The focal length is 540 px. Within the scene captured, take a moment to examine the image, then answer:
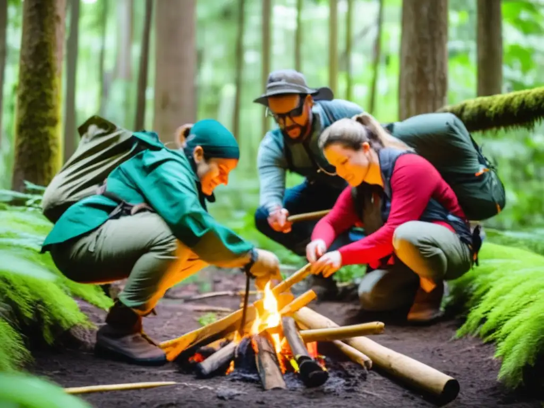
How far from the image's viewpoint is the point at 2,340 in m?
2.29

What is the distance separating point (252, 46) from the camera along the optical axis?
17469 millimetres

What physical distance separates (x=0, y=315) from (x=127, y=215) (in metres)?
0.79

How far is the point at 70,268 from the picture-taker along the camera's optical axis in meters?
2.96

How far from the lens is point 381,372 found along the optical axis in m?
2.87

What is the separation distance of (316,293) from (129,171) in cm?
222

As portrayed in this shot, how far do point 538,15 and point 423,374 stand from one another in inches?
353

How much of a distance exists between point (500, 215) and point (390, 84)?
30.7 ft

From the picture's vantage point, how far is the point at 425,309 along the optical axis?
12.7 feet

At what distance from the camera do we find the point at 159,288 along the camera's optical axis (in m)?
2.92

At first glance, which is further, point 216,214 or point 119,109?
point 119,109

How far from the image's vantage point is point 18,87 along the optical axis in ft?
14.8

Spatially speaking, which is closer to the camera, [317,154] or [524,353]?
[524,353]

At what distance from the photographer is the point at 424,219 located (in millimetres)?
3742

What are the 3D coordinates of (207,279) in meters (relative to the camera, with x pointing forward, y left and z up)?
(5.89, 0.70, -0.83)

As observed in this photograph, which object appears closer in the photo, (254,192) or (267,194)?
(267,194)

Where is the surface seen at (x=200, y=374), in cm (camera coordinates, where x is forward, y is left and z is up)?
(274, 37, -87)

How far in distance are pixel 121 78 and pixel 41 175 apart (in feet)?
40.0

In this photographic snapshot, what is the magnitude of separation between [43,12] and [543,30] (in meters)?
8.81

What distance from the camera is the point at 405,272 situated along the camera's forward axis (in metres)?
4.02

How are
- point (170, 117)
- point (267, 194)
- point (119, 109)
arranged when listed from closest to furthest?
1. point (267, 194)
2. point (170, 117)
3. point (119, 109)

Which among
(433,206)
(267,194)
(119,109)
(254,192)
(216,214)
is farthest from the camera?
(119,109)

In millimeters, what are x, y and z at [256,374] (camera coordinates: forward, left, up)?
(2811, 79, -896)
